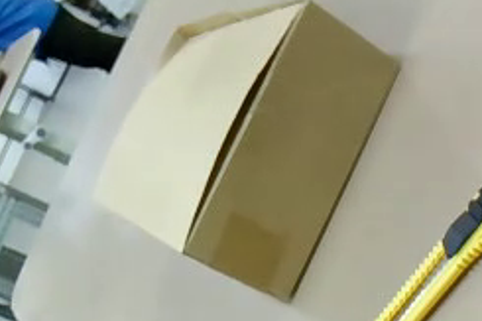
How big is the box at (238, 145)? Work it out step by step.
Actual span ≈ 18.2 cm
Endpoints: (185, 253), (310, 3)
Span in pixels = √((310 − 185)² + (253 − 3)²) = 280 px
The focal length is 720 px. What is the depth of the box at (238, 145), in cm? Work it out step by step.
Depth = focal length × actual span / span in pixels = 720 × 18.2 / 280 = 46.8 cm
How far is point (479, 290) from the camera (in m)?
0.346
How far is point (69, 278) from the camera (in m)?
0.922
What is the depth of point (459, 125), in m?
0.403
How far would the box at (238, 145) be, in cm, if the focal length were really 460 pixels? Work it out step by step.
Depth = focal length × actual span / span in pixels = 460 × 18.2 / 280 = 29.9 cm
